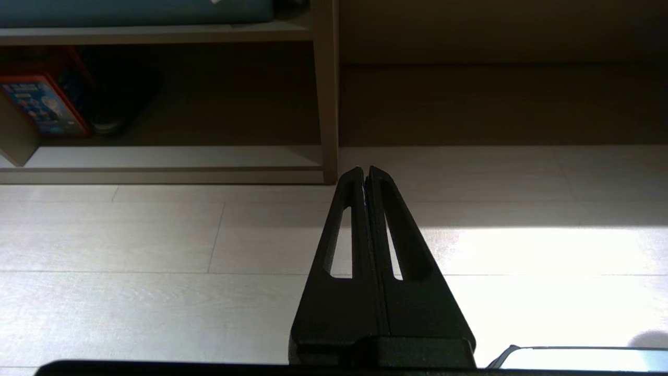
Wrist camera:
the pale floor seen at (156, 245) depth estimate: 81.6 centimetres
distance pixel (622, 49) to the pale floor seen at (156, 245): 153.5 centimetres
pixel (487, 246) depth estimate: 79.1 centimetres
